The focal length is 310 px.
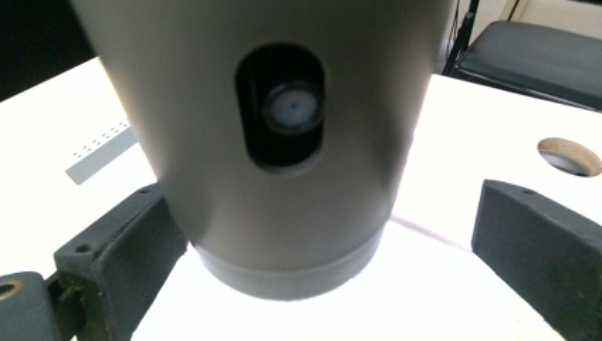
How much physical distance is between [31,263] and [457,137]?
14.20 inches

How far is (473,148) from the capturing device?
282mm

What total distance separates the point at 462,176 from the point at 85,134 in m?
0.361

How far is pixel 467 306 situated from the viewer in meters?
0.185

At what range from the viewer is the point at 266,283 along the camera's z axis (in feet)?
0.200

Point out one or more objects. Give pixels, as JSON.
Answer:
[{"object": "container", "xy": [284, 91]}]

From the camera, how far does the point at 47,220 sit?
0.781ft

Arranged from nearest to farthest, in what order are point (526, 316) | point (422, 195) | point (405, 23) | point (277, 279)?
1. point (405, 23)
2. point (277, 279)
3. point (526, 316)
4. point (422, 195)

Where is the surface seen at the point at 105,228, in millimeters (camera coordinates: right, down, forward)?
(-41, 12, 64)

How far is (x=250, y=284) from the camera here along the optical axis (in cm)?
6.0

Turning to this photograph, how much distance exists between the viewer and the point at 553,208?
7.3 centimetres

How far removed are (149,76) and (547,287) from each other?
9.0 centimetres

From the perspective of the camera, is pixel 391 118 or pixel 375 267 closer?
pixel 391 118

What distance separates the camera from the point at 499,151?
0.279 meters

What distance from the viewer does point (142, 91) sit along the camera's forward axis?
36 millimetres

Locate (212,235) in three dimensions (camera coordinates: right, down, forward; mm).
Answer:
(-15, 11, 53)

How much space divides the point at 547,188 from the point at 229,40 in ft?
0.990

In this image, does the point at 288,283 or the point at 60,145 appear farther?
the point at 60,145
